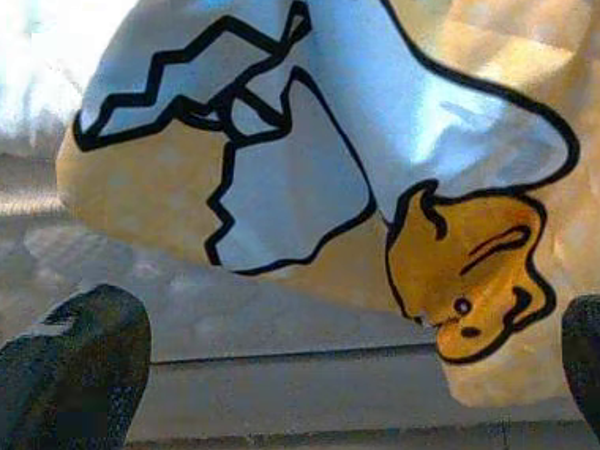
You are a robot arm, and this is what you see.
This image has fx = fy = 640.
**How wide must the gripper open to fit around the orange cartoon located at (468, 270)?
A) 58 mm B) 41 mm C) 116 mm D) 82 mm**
D

